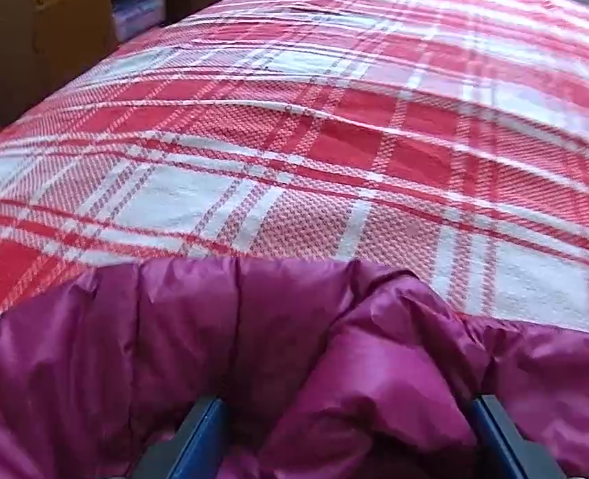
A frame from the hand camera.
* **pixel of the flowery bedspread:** not in view
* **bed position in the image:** 410,126
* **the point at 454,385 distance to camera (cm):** 10
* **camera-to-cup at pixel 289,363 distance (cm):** can't see any cup
